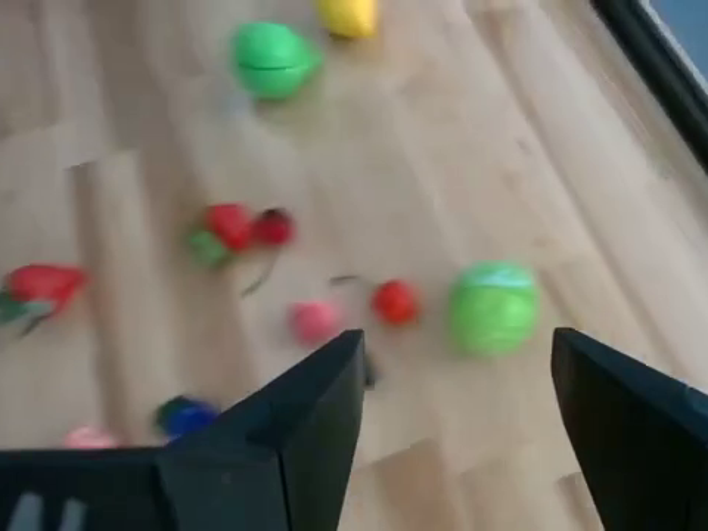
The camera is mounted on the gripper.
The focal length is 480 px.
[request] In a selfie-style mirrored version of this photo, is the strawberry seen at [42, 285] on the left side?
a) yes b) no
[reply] b
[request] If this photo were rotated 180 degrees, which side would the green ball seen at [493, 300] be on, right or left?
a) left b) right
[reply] a
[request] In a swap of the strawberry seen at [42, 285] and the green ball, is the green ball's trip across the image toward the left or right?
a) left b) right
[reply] a
